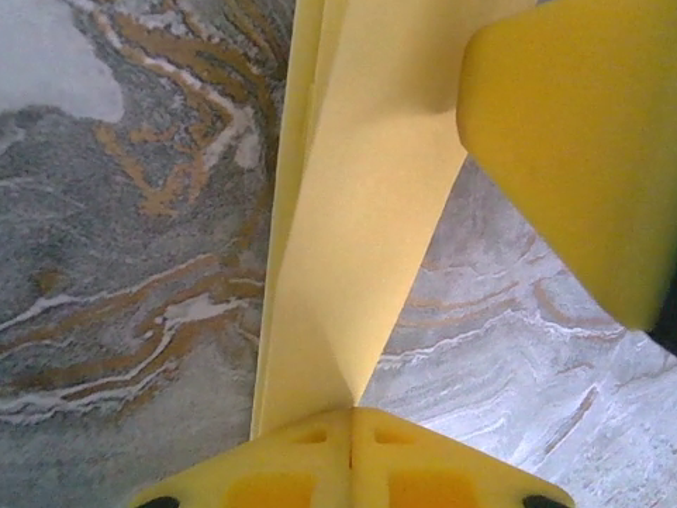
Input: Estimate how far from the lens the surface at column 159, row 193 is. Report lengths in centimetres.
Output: 6.6
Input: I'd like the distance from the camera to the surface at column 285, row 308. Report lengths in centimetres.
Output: 8.0
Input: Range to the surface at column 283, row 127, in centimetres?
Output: 7.2
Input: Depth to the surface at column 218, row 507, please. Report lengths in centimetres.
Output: 6.3
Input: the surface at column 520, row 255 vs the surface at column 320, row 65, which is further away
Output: surface at column 520, row 255
